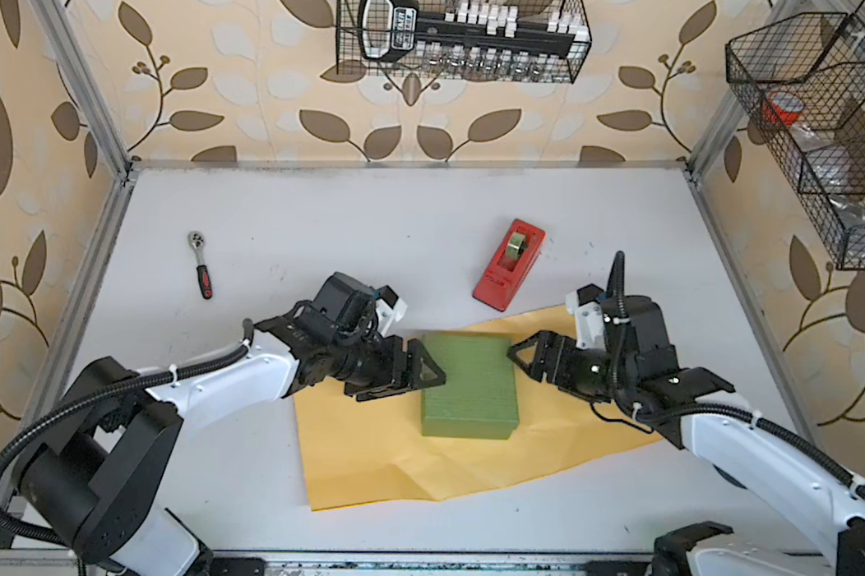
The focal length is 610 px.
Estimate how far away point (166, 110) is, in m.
1.167
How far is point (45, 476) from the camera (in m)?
0.461
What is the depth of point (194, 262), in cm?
107.3
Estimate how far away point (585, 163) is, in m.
1.257
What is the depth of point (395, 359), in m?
0.760
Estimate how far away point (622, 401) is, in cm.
66.7
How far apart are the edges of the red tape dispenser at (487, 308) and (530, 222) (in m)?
0.167
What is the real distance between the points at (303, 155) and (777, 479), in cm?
95.0
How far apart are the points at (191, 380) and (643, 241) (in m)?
0.886
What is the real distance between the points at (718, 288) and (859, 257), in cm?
37.8
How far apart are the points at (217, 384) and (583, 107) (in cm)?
89.9
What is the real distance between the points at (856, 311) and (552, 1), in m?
0.645
